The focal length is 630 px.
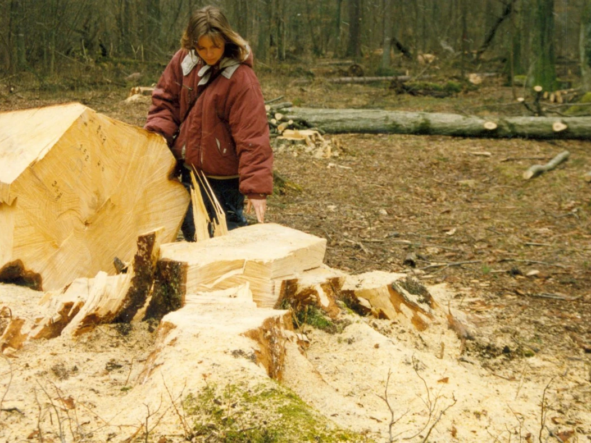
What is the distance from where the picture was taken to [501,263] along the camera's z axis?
5.52m

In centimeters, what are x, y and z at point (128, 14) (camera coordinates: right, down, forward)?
(-446, -554, 1688)

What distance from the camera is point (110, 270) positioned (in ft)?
11.5

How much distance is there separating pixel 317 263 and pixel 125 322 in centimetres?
105

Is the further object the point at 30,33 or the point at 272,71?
the point at 272,71

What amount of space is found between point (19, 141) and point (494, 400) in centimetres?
265

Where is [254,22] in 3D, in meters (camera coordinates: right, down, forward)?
(-1.36, -6.52, 20.74)

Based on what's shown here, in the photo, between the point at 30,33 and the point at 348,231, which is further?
the point at 30,33

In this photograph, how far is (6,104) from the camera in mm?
11406

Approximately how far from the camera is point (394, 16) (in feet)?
76.3

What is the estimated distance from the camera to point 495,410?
2744mm

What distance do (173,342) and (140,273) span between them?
0.79 meters

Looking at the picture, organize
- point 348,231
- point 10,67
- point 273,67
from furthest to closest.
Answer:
point 273,67 → point 10,67 → point 348,231

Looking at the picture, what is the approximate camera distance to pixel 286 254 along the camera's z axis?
314 cm

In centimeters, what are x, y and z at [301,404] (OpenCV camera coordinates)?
(2, 61, 212)

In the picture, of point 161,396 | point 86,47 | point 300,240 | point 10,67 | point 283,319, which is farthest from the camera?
point 86,47

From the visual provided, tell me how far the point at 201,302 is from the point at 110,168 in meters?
1.10

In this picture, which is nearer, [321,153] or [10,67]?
[321,153]

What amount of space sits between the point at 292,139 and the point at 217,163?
656 centimetres

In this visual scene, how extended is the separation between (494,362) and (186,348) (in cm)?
192

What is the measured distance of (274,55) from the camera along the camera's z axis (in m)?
21.0

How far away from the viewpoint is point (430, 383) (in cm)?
286

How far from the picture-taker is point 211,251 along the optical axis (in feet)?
10.3
